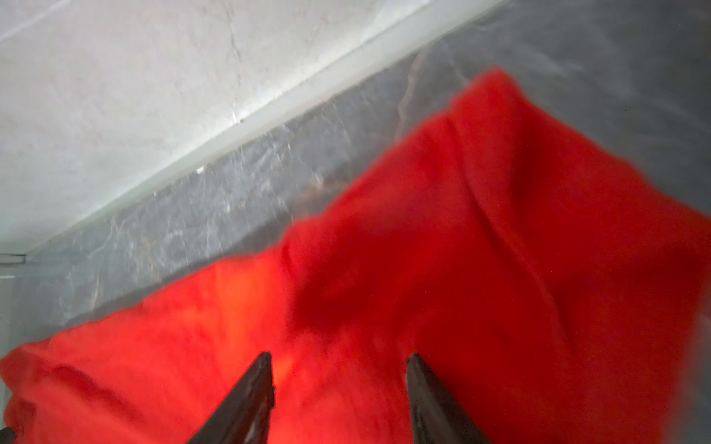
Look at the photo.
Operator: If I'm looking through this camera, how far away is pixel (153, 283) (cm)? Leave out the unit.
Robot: 20.3
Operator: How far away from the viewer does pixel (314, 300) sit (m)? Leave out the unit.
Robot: 0.114
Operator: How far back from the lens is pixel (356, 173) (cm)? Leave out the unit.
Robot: 12.3
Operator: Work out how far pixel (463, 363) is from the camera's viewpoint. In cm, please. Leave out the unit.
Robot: 8.8
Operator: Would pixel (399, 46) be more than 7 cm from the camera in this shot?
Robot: Yes
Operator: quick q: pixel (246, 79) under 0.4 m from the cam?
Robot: Yes
